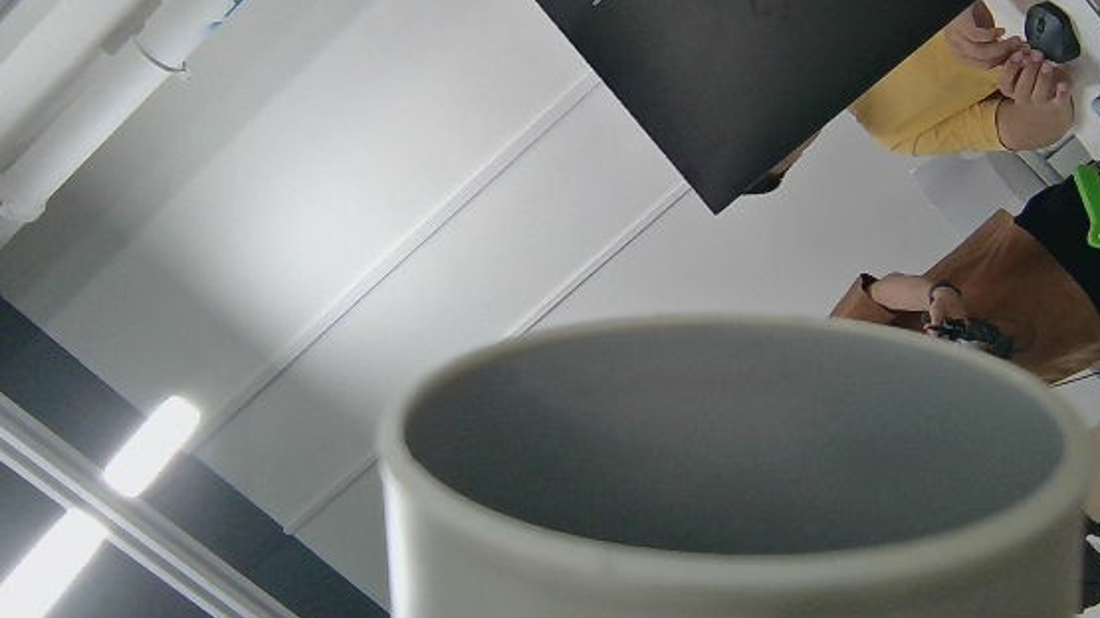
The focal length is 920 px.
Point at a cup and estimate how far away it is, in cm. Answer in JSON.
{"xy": [666, 498], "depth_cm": 15.1}
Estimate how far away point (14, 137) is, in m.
2.353
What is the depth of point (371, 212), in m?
2.762
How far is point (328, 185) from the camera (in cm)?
273.5
